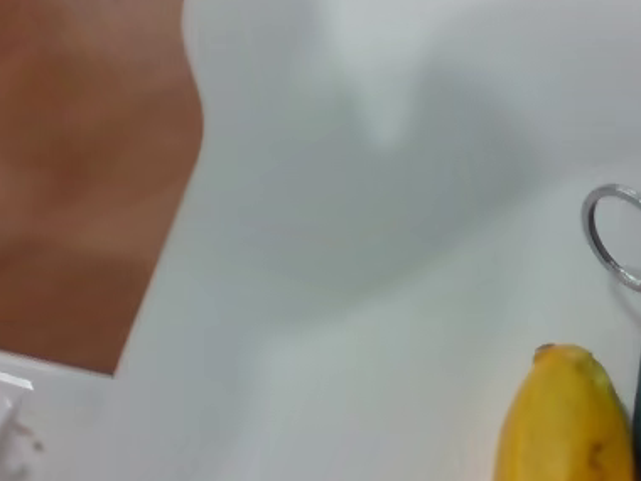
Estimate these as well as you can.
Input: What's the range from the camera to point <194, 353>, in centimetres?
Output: ~31.1 cm
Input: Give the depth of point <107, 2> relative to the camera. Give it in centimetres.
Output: ~151.5 cm
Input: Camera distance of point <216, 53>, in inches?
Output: ~14.0 in
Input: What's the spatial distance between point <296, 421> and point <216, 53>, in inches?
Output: ~5.2 in
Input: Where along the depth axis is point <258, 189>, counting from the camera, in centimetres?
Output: ~33.3 cm
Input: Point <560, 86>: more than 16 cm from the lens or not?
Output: Yes
